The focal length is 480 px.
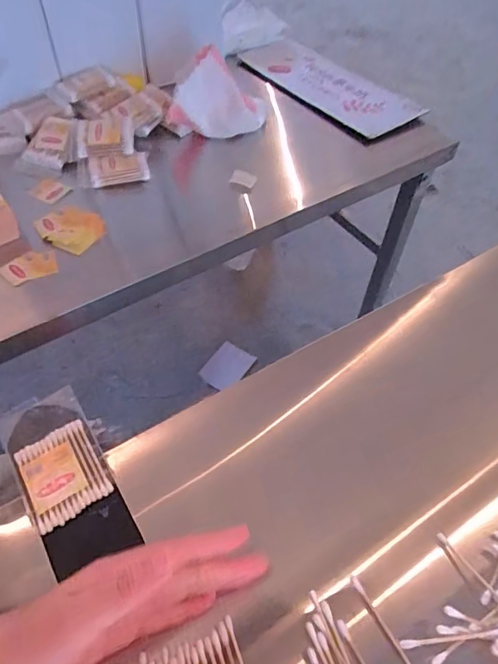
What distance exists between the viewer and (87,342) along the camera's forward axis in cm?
102.9

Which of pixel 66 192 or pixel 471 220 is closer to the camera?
pixel 66 192

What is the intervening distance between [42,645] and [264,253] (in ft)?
3.519

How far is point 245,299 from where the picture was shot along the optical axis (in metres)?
1.226

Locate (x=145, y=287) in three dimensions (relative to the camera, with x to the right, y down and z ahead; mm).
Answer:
(-115, -50, 537)

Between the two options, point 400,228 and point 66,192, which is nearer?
point 66,192

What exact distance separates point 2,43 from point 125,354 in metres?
0.678

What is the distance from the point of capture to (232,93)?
692mm

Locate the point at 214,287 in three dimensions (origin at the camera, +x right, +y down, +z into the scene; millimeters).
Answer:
(-89, -115, 1230)

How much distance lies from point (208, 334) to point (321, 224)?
1.508 feet

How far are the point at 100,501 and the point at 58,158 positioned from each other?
1.587ft

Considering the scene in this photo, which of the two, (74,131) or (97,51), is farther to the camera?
(97,51)

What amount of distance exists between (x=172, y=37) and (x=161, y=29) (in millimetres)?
50

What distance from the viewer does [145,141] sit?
69.1 cm

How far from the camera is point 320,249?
4.589 feet

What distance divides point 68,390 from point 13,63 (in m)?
0.941

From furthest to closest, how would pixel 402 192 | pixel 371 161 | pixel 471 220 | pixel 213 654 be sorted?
pixel 471 220 → pixel 402 192 → pixel 371 161 → pixel 213 654

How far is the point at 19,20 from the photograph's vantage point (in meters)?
0.905

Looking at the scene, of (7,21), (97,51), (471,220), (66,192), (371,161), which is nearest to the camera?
(66,192)

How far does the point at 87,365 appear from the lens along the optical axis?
0.999 meters

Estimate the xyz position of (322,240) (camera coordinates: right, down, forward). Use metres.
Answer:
(0.211, -0.262, 1.381)

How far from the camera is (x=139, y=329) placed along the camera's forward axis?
111.5 cm

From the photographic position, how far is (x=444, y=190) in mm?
1476
